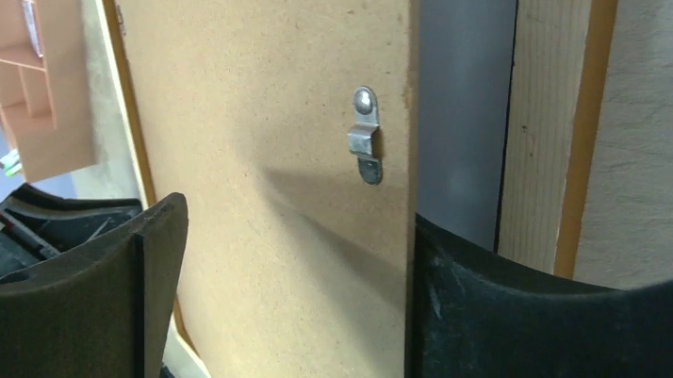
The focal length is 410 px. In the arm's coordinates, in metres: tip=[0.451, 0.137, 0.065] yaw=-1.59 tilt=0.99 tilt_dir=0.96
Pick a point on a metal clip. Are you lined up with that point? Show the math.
Metal clip: at (365, 104)
Where the gripper would land if it went straight down: (294, 194)
Gap right in the image: about 0.035 m
Gap up in the image: about 0.045 m
Image right, in the arm's axes = (cos(yaw), sin(yaw)) = (cos(-1.59), sin(-1.59)) = (-0.019, -1.000)
Image up, in the arm's axes = (-sin(yaw), cos(yaw)) = (1.000, -0.019)
Move = gap right * image right + gap up * image up = 0.035 * (-0.019, -1.000) + 0.045 * (1.000, -0.019) = (0.044, -0.036) m
New position = tip + move = (0.451, 0.137) + (0.044, -0.036) = (0.495, 0.101) m
Distance to move = sqrt(0.044^2 + (-0.036)^2) = 0.057 m
Lined up (within 0.02 m)? 0.057 >= 0.02, so no
